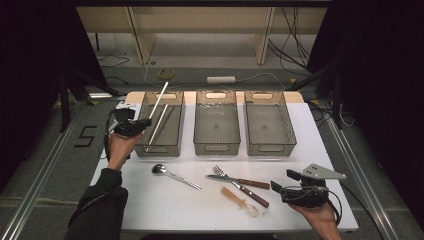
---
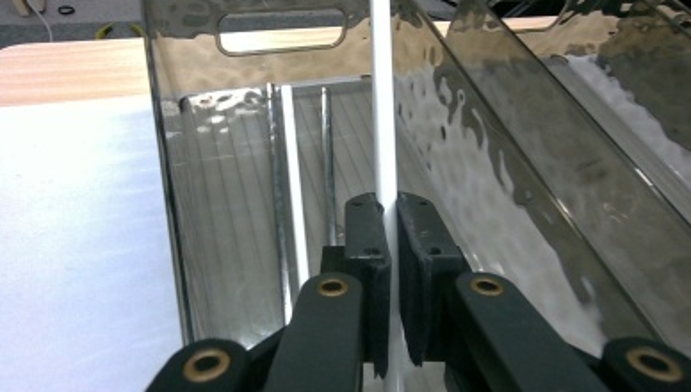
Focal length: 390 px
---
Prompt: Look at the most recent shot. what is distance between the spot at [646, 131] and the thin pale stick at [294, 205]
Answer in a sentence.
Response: Measured in 3D, the distance from the spot at [646, 131] to the thin pale stick at [294, 205] is 29.9 centimeters.

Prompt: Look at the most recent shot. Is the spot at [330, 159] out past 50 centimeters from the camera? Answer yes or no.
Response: No.

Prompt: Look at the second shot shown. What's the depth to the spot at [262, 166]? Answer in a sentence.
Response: The spot at [262, 166] lies at roughly 24.4 centimeters from the camera.

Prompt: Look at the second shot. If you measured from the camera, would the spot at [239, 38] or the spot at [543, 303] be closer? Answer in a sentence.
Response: In the depth comparison of the spot at [239, 38] and the spot at [543, 303], the closer one is the spot at [543, 303].

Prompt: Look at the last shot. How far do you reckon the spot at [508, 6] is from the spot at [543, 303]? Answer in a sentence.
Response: The segment joining the spot at [508, 6] and the spot at [543, 303] has a length of 24.1 centimeters.

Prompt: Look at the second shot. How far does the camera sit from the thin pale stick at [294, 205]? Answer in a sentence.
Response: The depth of the thin pale stick at [294, 205] is 23.1 centimeters.

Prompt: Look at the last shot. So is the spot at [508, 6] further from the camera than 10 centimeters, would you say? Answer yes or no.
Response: Yes.

